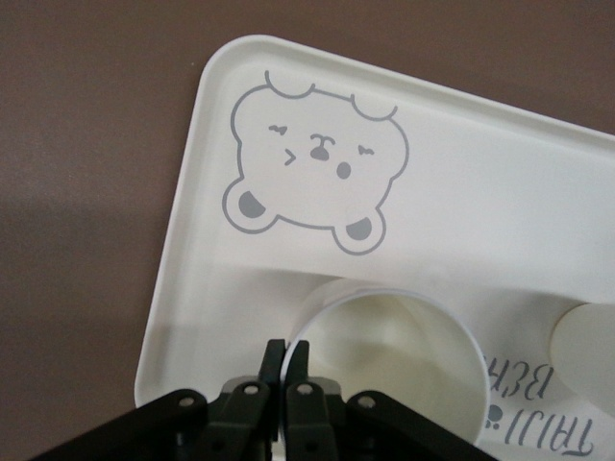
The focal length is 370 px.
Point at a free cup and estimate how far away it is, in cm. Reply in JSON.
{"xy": [587, 347], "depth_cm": 20.7}
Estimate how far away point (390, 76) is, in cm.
20.8
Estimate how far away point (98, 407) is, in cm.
19.7
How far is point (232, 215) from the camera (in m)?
0.203
